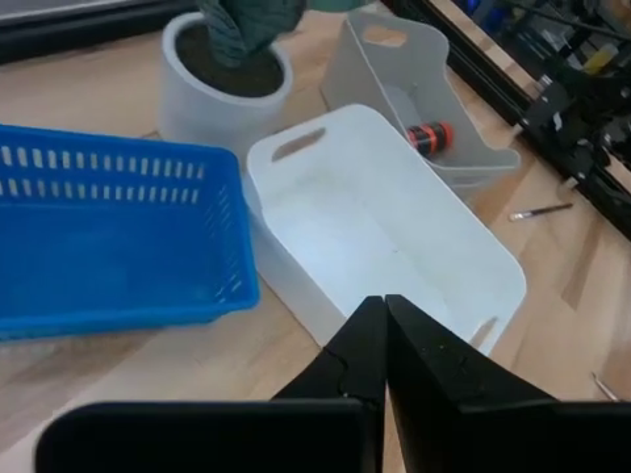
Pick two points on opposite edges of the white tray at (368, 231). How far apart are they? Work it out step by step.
Actual size ≈ 15.2 cm
Edges: (297, 317), (442, 183)
Size in the image = sqrt((442 - 297)^2 + (317 - 183)^2) = 197 px
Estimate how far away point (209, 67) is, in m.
0.30
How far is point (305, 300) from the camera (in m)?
0.28
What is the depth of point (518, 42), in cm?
244.7
